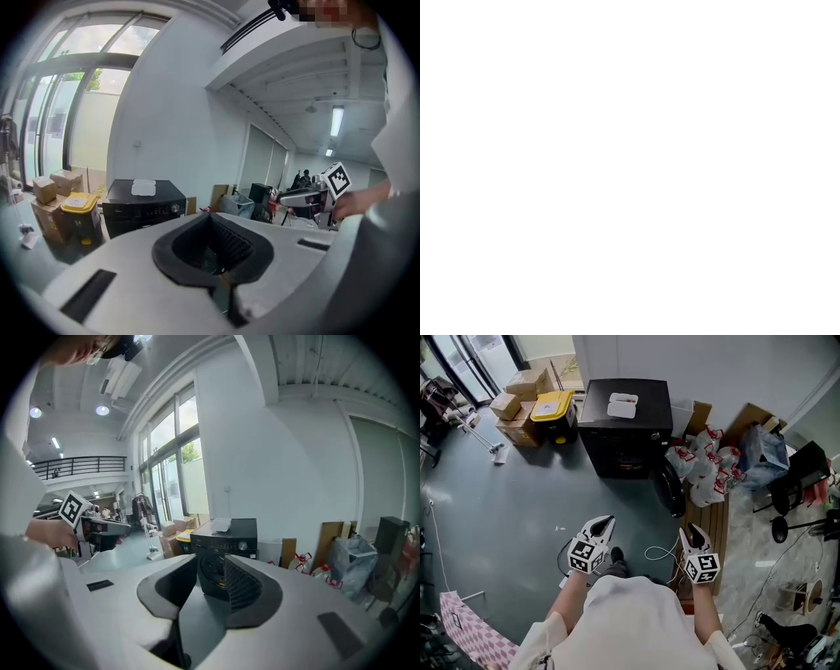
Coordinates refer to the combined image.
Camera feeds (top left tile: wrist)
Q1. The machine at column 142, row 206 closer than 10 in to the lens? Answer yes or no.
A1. No.

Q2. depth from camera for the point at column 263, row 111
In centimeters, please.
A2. 233.9 cm.

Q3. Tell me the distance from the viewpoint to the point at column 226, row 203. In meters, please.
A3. 1.851 m.

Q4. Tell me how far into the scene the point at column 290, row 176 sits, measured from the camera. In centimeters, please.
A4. 447.6 cm.

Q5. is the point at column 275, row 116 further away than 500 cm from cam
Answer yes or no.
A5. No.

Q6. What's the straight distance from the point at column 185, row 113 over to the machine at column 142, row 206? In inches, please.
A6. 54.4 in.

